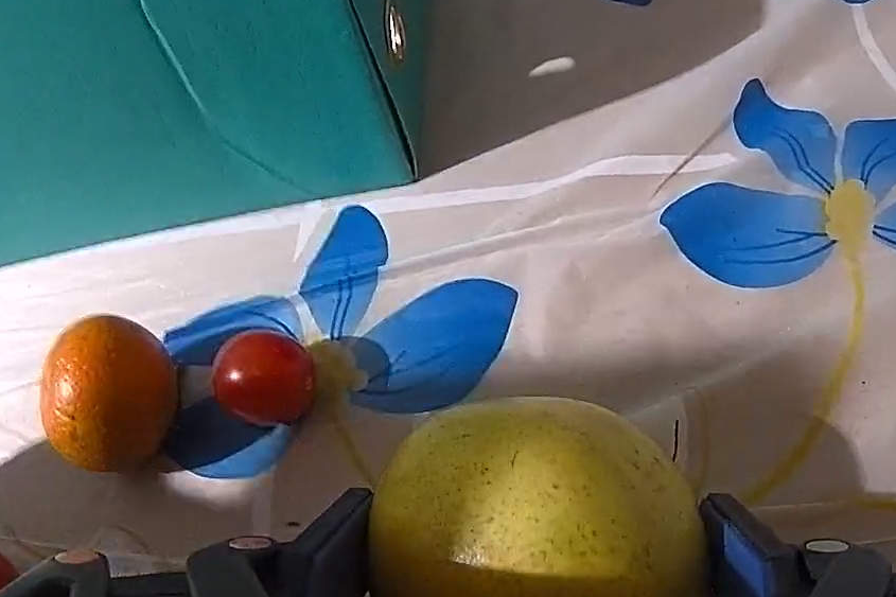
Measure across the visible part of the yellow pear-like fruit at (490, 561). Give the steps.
Real size: about 5.1 cm
Edge pixels: (370, 561), (704, 561)
Size in pixels = 704 - 370 = 334 px
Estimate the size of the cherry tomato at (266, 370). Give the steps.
Real size: about 2.4 cm
Edge pixels: (251, 423), (277, 332)
Size in pixels = sqrt((277 - 251)^2 + (423 - 332)^2) = 95 px
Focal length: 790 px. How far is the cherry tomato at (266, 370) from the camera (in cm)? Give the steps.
Depth = focal length * real size / size in pixels = 790 * 2.4 / 95 = 20.0 cm
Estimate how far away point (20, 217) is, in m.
0.232
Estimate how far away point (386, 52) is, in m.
0.214
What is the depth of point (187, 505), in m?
0.191
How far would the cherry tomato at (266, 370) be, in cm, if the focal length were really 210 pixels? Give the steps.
Depth = focal length * real size / size in pixels = 210 * 2.4 / 95 = 5.3 cm
